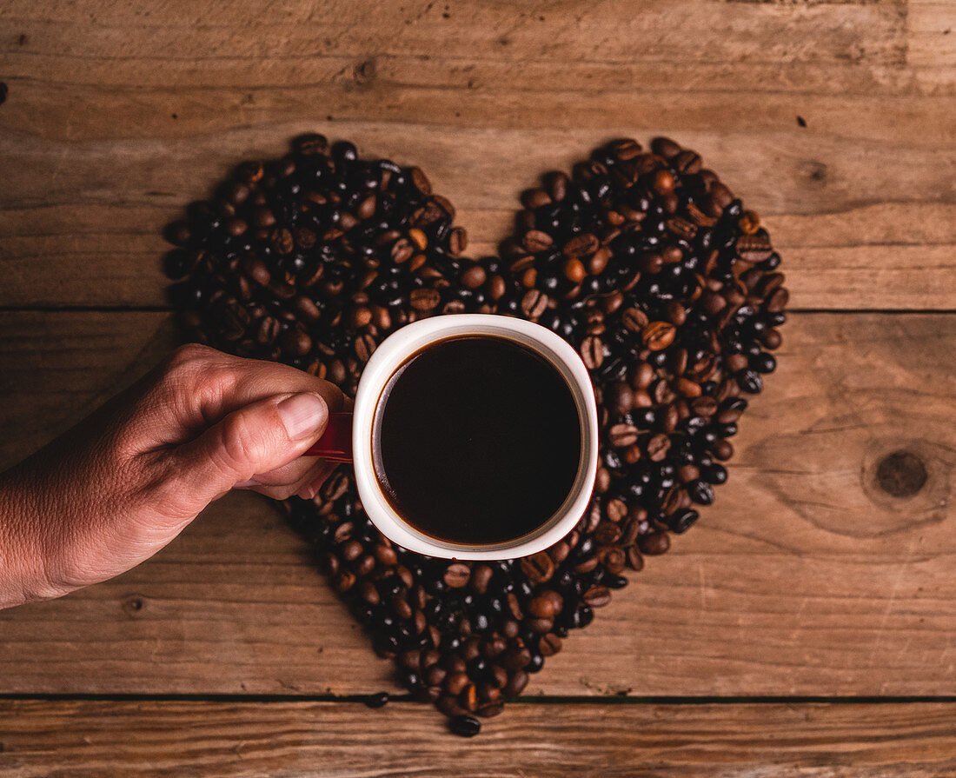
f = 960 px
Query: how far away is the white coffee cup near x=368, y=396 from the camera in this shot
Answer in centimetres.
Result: Estimated at 32.7 centimetres.
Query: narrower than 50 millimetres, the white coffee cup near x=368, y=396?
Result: no
